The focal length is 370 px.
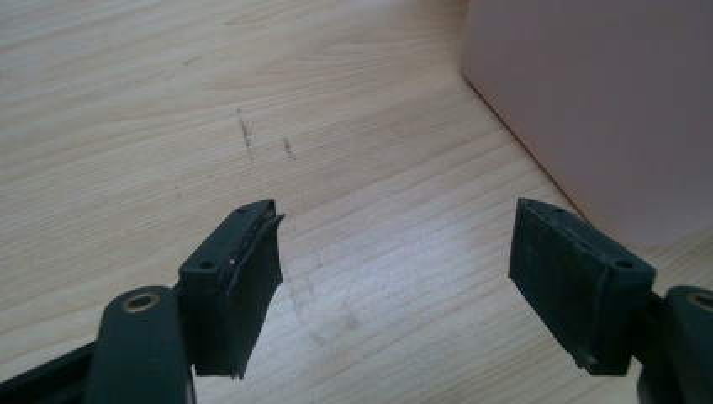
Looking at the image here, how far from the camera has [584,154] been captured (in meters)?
0.156

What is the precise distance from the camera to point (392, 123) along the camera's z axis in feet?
0.675

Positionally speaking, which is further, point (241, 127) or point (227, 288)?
point (241, 127)

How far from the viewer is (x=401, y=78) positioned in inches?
8.69

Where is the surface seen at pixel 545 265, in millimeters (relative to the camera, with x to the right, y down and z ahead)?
(45, 15, 86)

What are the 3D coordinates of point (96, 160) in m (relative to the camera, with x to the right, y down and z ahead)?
(-0.145, -0.023, 0.202)

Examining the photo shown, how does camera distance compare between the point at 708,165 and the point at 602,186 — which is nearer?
the point at 708,165

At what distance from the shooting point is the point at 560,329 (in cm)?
8.1

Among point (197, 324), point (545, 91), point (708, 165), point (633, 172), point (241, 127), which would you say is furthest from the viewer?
point (241, 127)

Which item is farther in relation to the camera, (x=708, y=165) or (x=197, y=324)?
(x=708, y=165)

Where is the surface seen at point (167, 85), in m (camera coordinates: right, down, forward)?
(-0.118, -0.073, 0.227)

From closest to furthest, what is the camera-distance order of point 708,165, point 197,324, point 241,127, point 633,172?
point 197,324 → point 708,165 → point 633,172 → point 241,127

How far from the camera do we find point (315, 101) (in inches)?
8.48

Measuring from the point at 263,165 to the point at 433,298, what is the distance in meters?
0.111

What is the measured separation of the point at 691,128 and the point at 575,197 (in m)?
0.057

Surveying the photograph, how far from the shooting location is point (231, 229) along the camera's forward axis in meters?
0.083

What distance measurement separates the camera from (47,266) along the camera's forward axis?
6.90 inches

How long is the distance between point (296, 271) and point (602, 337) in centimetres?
12.5

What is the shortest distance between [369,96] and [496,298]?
13.0cm

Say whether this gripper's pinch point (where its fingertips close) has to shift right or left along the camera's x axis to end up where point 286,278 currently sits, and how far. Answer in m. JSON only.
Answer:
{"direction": "left", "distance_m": 0.042}

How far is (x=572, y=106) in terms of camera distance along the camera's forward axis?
15.3 centimetres

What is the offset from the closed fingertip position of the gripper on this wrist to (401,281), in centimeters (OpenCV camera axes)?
(1.0, 3.0, 5.3)

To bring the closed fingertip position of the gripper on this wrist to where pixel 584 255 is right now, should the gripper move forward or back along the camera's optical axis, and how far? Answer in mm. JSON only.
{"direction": "back", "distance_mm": 39}

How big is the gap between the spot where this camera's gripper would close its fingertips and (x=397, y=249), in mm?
63

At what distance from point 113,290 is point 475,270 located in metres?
0.168

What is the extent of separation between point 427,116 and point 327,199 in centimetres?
7.6

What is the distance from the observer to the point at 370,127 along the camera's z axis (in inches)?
8.08
